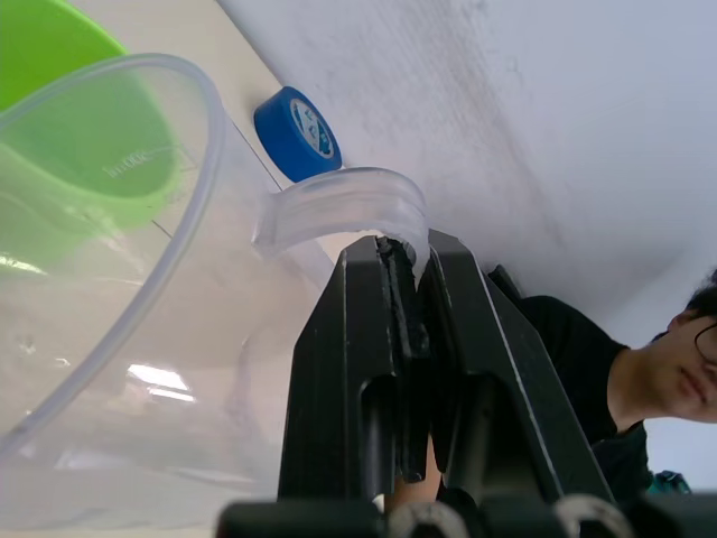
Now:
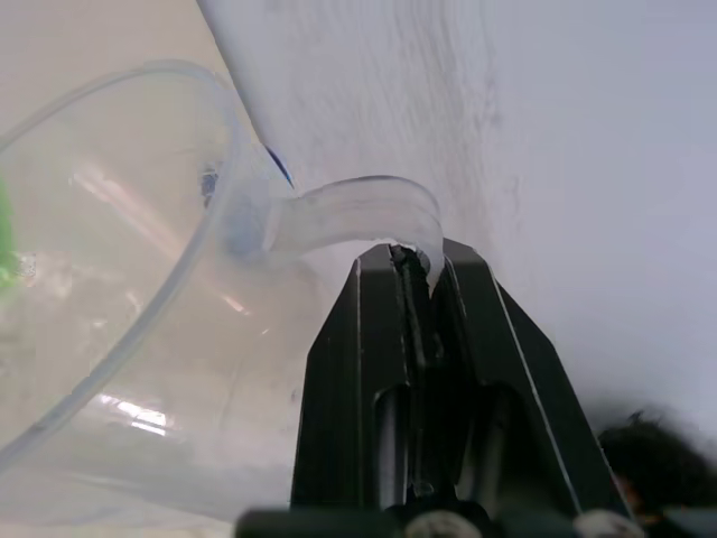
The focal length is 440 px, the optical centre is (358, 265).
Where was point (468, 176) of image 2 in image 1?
[475, 63]
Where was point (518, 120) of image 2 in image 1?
out of view
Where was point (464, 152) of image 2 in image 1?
[464, 41]
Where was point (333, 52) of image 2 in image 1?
out of view
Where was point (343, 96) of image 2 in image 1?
[341, 25]
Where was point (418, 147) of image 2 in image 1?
[421, 50]
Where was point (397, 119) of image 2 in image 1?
[394, 30]
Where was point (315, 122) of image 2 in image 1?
[324, 58]
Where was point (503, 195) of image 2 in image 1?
[512, 71]
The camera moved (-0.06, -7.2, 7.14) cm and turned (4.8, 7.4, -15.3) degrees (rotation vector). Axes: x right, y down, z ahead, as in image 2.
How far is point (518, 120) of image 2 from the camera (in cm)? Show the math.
In image 1: out of view, so can't triangulate
Depth ≈ 53.3 cm
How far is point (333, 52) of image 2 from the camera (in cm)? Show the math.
In image 1: out of view, so can't triangulate
Depth ≈ 51.9 cm
